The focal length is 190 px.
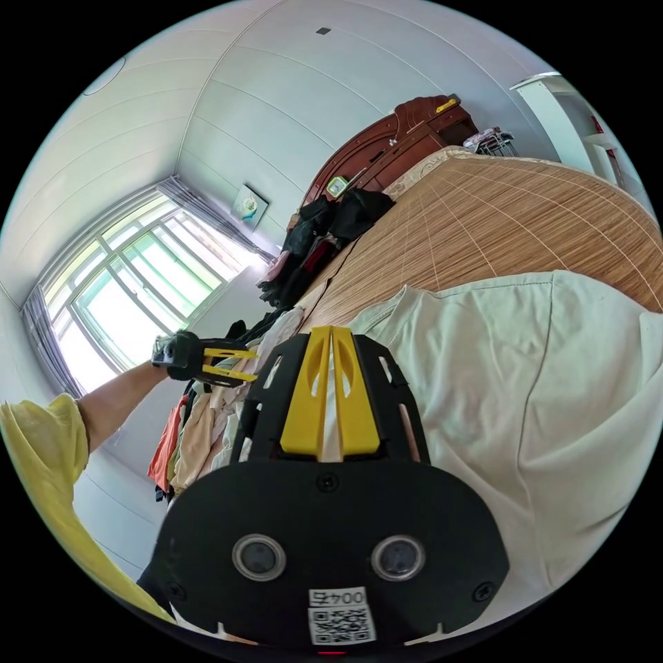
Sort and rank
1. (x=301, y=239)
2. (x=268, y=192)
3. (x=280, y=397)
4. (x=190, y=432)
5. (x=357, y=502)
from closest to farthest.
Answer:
(x=357, y=502), (x=280, y=397), (x=190, y=432), (x=301, y=239), (x=268, y=192)

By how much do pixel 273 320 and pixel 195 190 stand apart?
8.797 ft

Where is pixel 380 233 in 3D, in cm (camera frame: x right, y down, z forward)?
(17.9, -37.8, 64.6)

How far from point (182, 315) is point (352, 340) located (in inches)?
82.24

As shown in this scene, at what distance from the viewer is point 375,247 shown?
55.7 cm

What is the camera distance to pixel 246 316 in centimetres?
194.4

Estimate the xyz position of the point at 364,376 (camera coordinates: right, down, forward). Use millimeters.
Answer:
(14, 18, 84)

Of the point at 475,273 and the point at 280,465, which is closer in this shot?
the point at 280,465

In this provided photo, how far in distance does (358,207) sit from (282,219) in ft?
4.086

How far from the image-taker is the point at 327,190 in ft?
4.634

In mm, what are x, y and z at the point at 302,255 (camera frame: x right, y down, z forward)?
(-197, -519, 1185)

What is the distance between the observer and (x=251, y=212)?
1.873 meters

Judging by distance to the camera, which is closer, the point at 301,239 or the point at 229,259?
the point at 301,239

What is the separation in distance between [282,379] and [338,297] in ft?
1.386

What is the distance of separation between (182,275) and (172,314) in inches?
19.68

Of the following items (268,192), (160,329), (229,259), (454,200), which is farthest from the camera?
(229,259)

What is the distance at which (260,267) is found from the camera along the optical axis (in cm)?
219.3

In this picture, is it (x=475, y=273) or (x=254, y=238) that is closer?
(x=475, y=273)

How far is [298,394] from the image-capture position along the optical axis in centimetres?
7.6

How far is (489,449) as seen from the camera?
67 millimetres

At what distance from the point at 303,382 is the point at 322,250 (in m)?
1.280

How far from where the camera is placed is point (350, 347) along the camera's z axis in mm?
102

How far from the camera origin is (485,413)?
8.2 cm
